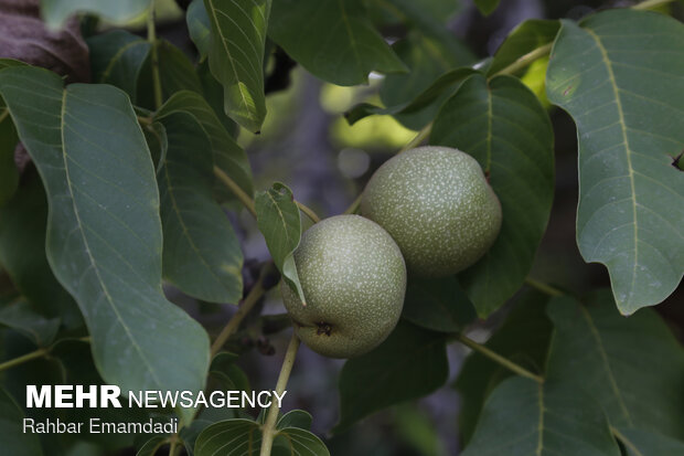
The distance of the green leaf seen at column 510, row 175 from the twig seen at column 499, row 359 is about eight centimetres.
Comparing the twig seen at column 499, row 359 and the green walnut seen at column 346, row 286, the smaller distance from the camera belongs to the green walnut.
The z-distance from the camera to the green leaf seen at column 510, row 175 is forty centimetres.
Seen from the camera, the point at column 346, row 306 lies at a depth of thirty-six centimetres.
